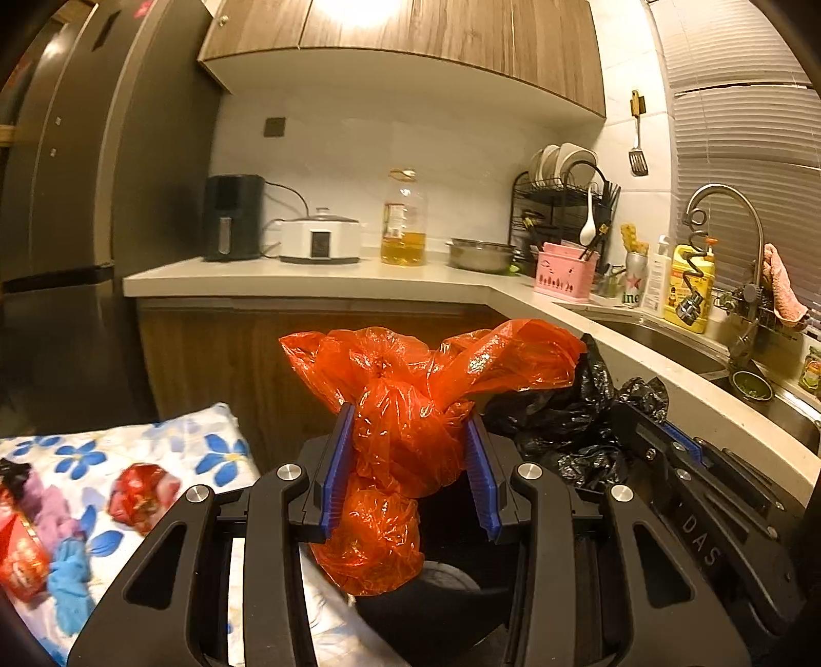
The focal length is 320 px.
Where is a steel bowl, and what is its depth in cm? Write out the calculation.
Pixel: (474, 255)
Edge pixels: (449, 252), (512, 260)
Size in pixels = √((512 − 449)² + (260 − 252)²) = 64 px
Actual size ≈ 23.6 cm
Distance from the camera = focal length × actual size ÷ size in pixels = 320 × 23.6 ÷ 64 = 118.0 cm
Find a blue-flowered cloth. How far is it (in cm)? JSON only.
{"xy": [203, 448], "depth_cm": 33.7}
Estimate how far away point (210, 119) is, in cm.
85.9
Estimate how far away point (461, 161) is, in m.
1.192
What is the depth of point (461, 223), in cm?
127.9
